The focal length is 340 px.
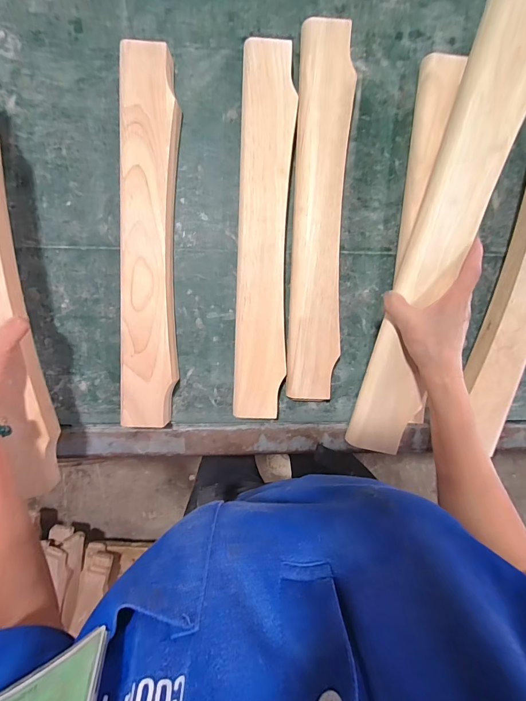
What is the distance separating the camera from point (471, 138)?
0.348 m

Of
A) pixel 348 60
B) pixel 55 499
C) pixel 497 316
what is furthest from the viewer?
pixel 55 499

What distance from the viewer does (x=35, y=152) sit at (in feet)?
1.491

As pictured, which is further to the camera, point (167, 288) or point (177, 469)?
point (177, 469)

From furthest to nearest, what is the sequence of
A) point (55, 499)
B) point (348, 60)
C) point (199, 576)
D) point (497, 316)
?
point (55, 499)
point (497, 316)
point (348, 60)
point (199, 576)

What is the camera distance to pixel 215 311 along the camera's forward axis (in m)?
0.489

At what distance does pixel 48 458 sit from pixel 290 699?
0.376 metres

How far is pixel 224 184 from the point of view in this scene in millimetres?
474

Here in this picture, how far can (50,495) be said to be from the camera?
1170 mm

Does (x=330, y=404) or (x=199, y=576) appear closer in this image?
(x=199, y=576)

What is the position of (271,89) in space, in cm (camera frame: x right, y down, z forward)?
(1.1, -33.4, 43.8)

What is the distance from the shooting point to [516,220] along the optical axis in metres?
0.481

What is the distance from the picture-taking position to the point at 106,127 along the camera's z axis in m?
0.457

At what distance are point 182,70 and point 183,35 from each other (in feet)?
0.139

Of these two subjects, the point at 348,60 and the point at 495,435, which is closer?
the point at 348,60

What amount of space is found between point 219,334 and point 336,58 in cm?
38.5

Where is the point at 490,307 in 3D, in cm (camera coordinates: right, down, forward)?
(32.9, -6.2, 49.5)

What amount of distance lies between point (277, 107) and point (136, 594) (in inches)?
20.42

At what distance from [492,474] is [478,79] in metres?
0.387

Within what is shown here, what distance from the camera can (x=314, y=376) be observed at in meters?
0.477

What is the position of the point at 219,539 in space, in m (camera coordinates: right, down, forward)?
(-0.027, 0.116, 0.210)

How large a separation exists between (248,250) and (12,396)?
0.329 m

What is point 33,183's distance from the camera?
1.501 feet
